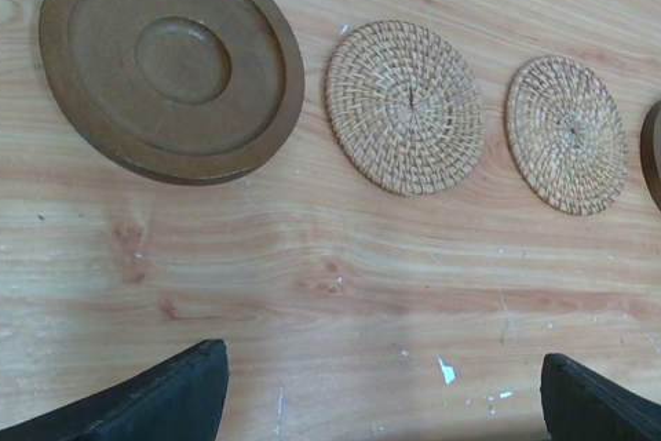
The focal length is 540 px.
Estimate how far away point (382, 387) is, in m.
0.271
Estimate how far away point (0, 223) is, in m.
0.204
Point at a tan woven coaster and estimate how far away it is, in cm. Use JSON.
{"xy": [401, 95], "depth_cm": 29.0}
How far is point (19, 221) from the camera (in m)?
0.207
